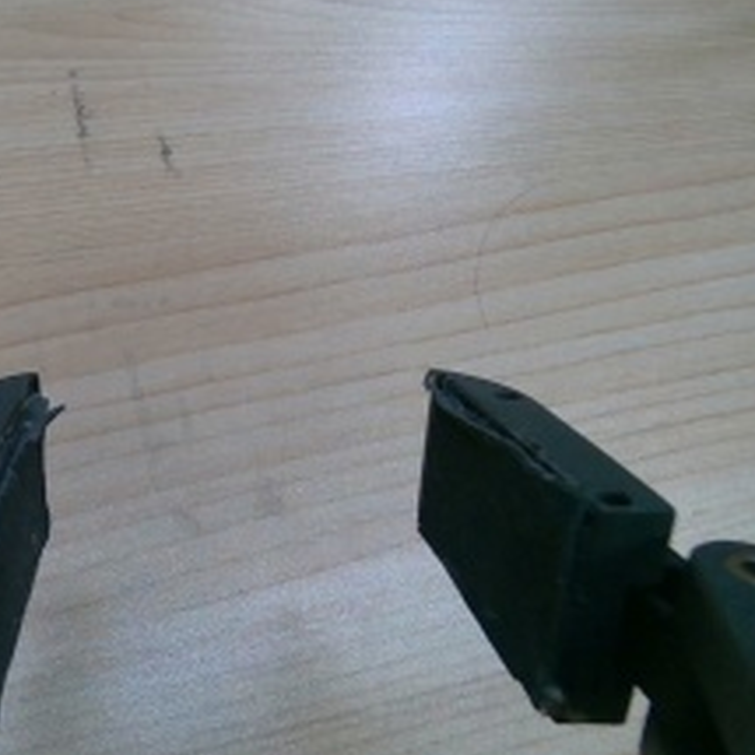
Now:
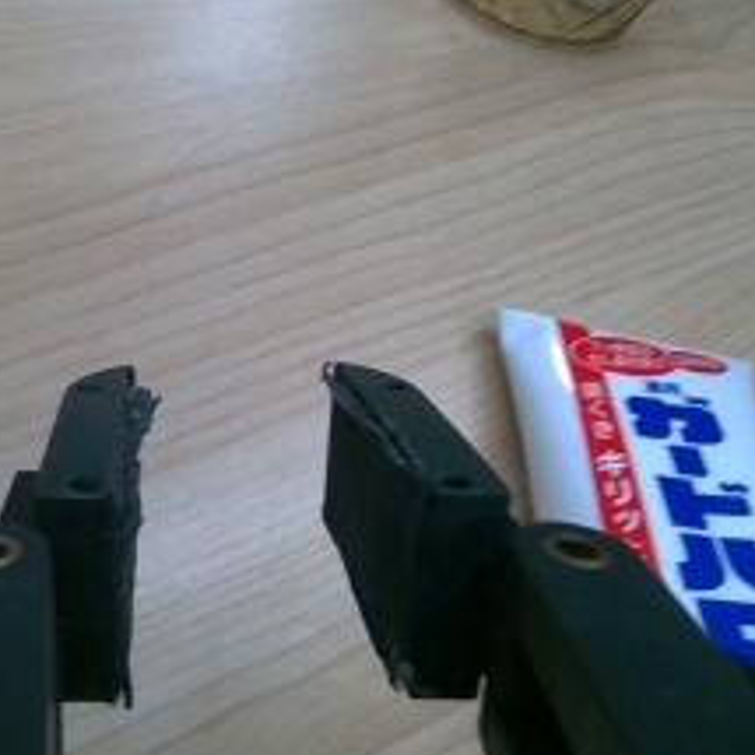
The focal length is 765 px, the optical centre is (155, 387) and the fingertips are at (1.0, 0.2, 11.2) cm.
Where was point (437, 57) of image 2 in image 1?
out of view
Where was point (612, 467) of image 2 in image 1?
out of view
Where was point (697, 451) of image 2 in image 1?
out of view
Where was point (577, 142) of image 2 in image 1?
out of view
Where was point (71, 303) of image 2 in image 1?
[401, 330]
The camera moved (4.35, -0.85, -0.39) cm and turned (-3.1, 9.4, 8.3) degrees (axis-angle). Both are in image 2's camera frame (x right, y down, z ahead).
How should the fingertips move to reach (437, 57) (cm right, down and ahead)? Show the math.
Match in image 1: out of view, so can't triangulate
Depth by eye ≈ 24.2 cm
Right of the camera = (x − centre x) × depth / focal length = (437 − 155) × 24.2 / 765 = 8.9 cm
Down from the camera = (y − centre y) × depth / focal length = (57 − 387) × 24.2 / 765 = -10.4 cm
From the fingertips = (right, down, depth) − fingertips = (8.9, -10.4, 24.2) − (1.0, 0.2, 11.2) = (7.9, -10.6, 13.0) cm
Would closing now pinch that exact spot? no
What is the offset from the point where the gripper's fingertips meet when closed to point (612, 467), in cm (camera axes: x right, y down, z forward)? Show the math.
Match in image 1: out of view, so can't triangulate
Depth by eye ≈ 14.5 cm
Right of the camera = (x − centre x) × depth / focal length = (612 − 155) × 14.5 / 765 = 8.7 cm
Down from the camera = (y − centre y) × depth / focal length = (467 − 387) × 14.5 / 765 = 1.5 cm
From the fingertips = (right, down, depth) − fingertips = (8.7, 1.5, 14.5) − (1.0, 0.2, 11.2) = (7.7, 1.3, 3.3) cm
Would closing now pinch that exact spot? no
